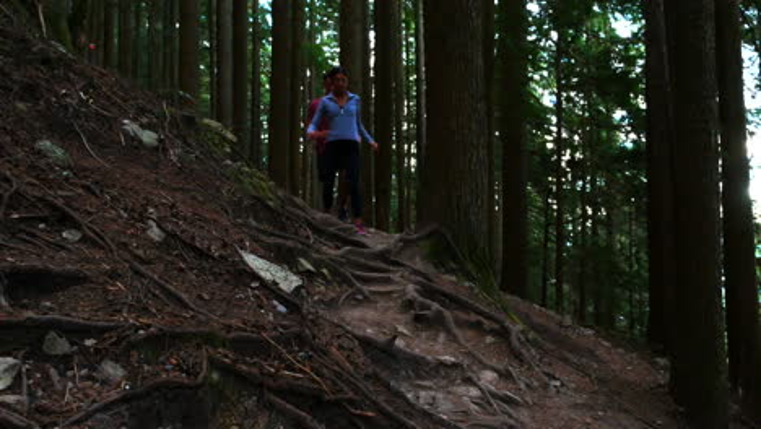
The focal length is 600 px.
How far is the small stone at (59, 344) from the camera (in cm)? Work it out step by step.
Edges: (42, 347), (73, 347)
True size ≈ 12.9 cm
Apparent size = 73 - 42 = 31 px
Distance from the camera = focal length * true size / apparent size = 600 * 12.9 / 31 = 249.7 cm
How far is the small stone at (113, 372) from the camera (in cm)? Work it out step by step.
Edges: (98, 365), (124, 378)
True size ≈ 12.2 cm
Apparent size = sqrt((124 - 98)^2 + (378 - 365)^2) = 29 px
Distance from the camera = focal length * true size / apparent size = 600 * 12.2 / 29 = 252.4 cm
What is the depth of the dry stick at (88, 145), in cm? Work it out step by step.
Edges: (72, 122), (109, 168)
True size ≈ 43.6 cm
Apparent size = sqrt((109 - 72)^2 + (168 - 122)^2) = 59 px
Distance from the camera = focal length * true size / apparent size = 600 * 43.6 / 59 = 443.4 cm
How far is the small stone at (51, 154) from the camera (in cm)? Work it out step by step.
Edges: (36, 141), (70, 164)
True size ≈ 27.3 cm
Apparent size = sqrt((70 - 36)^2 + (164 - 141)^2) = 41 px
Distance from the camera = focal length * true size / apparent size = 600 * 27.3 / 41 = 399.5 cm
